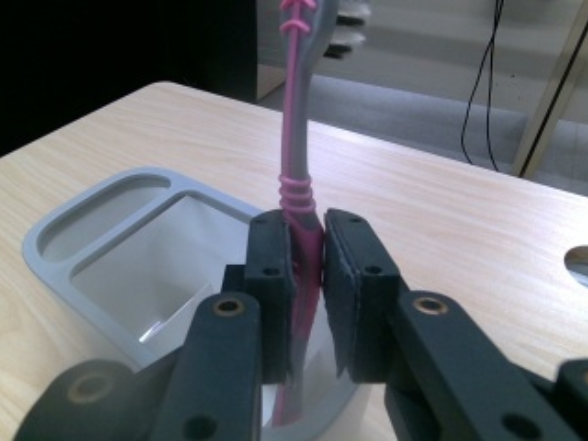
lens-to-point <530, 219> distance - 33.3 cm
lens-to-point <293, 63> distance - 9.6 cm
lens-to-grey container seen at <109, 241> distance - 16.3 cm
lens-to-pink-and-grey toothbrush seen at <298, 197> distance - 10.0 cm
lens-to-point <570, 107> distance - 125.8 cm
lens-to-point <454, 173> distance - 38.3 cm
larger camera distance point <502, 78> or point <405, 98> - point <405, 98>
